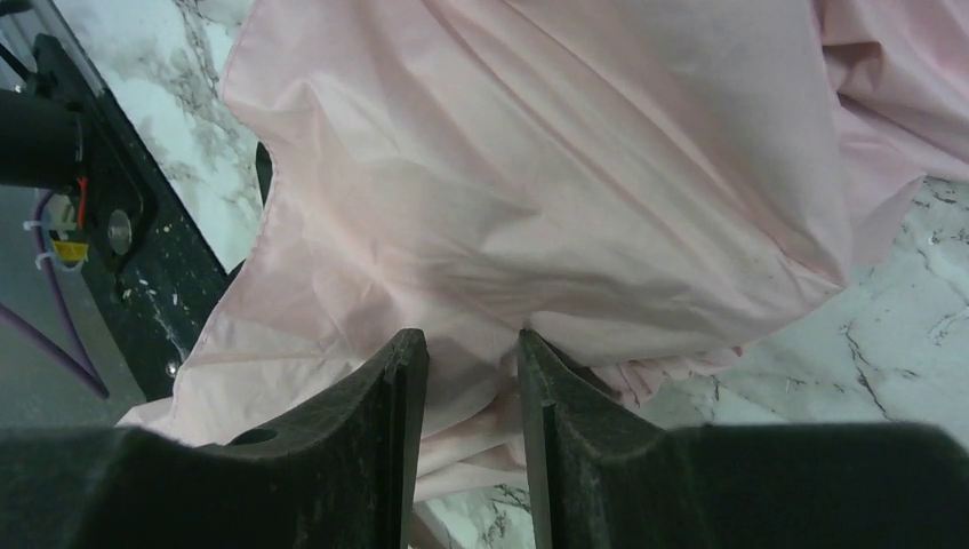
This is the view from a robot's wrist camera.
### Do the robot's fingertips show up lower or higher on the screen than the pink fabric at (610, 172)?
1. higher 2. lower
2

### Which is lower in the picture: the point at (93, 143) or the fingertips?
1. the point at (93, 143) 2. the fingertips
2

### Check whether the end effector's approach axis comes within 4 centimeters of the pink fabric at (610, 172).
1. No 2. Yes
1

